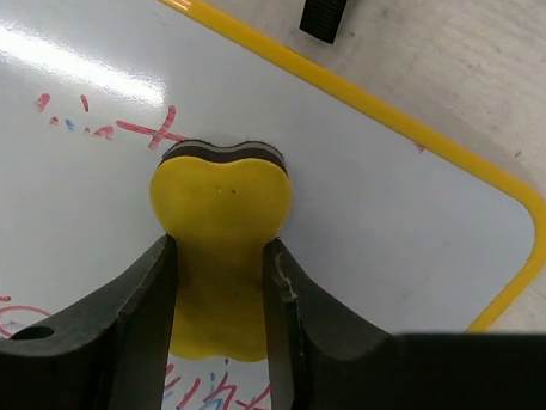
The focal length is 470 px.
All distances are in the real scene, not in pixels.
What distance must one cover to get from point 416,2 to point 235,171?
0.093m

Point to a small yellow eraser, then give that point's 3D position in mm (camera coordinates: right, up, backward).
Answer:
(221, 190), at (-15, 4, -133)

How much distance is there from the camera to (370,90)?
6.94 inches

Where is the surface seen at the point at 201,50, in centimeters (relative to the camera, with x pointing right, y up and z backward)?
(-2.2, 4.7, -14.0)

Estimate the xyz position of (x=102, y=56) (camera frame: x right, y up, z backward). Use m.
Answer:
(-0.053, 0.046, -0.141)

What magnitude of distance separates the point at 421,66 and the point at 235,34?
70mm

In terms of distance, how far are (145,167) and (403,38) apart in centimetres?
10.2

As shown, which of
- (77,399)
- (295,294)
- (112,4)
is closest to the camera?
(77,399)

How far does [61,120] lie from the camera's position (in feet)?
0.488

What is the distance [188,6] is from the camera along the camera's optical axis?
139 millimetres

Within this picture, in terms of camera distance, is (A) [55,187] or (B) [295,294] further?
(A) [55,187]

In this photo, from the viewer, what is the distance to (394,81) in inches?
6.82

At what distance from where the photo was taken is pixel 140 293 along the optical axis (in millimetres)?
96

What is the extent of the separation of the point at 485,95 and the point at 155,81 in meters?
0.112

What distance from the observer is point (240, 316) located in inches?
5.94

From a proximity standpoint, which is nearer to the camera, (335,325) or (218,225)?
(335,325)

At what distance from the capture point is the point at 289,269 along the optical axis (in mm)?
115

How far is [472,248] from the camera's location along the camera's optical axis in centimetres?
17.2
